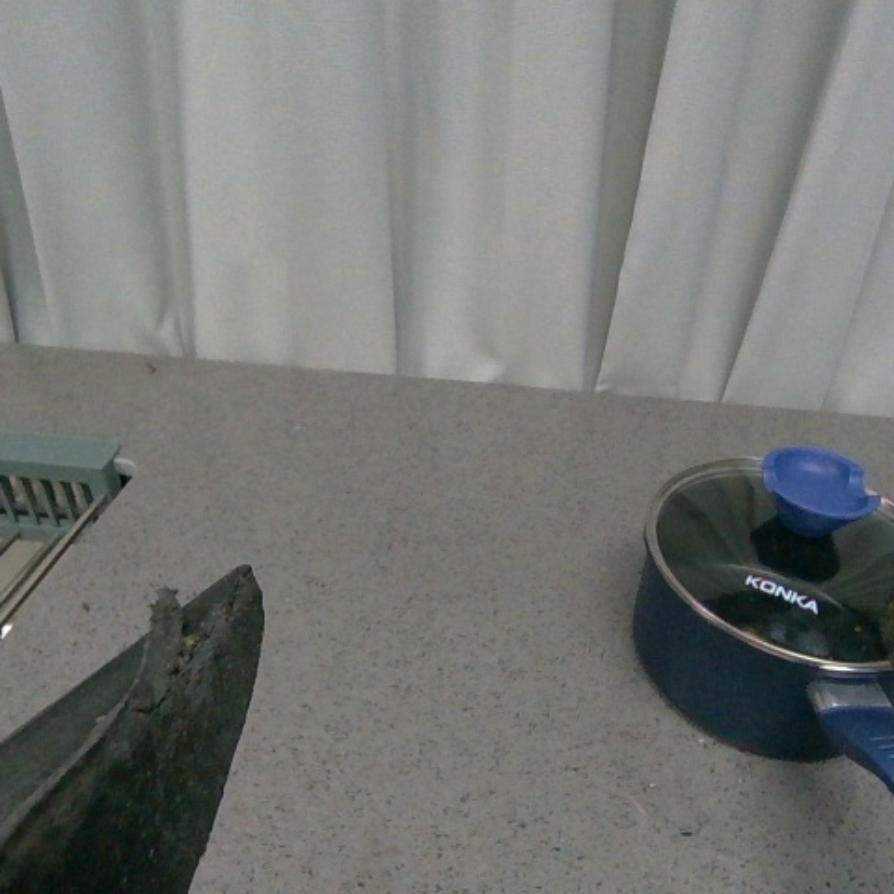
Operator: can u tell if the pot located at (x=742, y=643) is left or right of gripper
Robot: right
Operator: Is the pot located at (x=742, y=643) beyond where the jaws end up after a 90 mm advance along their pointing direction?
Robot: yes
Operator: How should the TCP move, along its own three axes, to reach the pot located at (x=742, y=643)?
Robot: 108 mm right, 189 mm down and 186 mm forward
